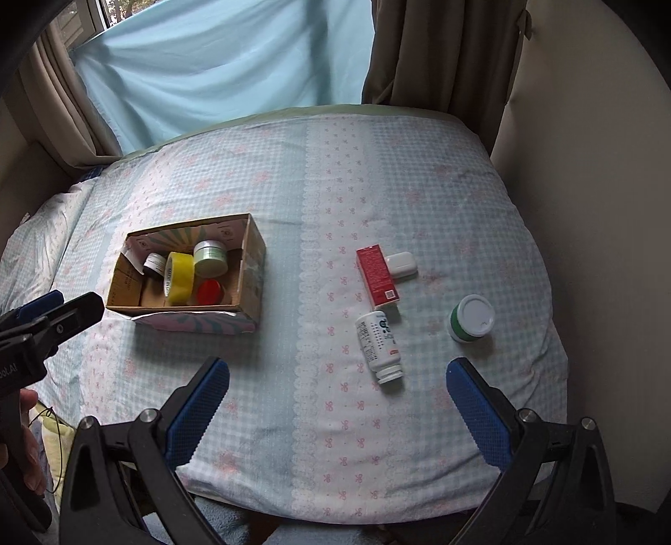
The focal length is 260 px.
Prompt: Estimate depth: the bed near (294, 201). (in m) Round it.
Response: 0.53 metres

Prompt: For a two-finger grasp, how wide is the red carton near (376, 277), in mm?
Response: 44 millimetres

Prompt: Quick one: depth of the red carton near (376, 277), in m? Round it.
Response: 0.41 metres

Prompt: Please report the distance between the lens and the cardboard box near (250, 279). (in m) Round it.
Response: 0.39 metres

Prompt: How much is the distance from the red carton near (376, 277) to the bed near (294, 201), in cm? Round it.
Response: 26 centimetres

